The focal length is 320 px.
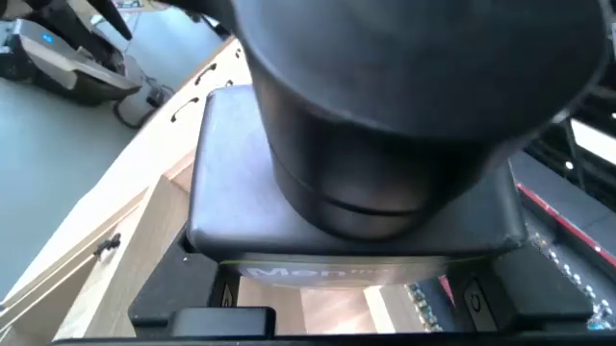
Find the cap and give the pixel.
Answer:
(404, 115)

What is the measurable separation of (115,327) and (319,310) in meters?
0.48

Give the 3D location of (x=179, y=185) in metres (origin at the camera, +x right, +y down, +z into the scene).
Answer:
(-0.288, 0.037, 0.698)

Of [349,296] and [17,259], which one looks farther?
[17,259]

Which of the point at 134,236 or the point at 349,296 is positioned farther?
the point at 349,296

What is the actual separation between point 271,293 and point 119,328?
376 millimetres

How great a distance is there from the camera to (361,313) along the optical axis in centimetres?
69.1

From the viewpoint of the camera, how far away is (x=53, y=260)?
0.78 meters

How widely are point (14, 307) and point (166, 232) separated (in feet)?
1.98

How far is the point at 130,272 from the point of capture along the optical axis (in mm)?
468

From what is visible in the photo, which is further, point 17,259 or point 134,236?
point 17,259

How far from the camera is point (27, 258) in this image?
1019mm

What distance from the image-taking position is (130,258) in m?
0.48

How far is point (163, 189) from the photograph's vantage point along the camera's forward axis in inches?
25.62

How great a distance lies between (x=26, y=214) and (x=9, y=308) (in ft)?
1.41

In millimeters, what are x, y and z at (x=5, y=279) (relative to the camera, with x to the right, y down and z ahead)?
(-915, 333, 934)

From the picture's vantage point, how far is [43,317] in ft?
2.55

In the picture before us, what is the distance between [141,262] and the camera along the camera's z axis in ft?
1.63
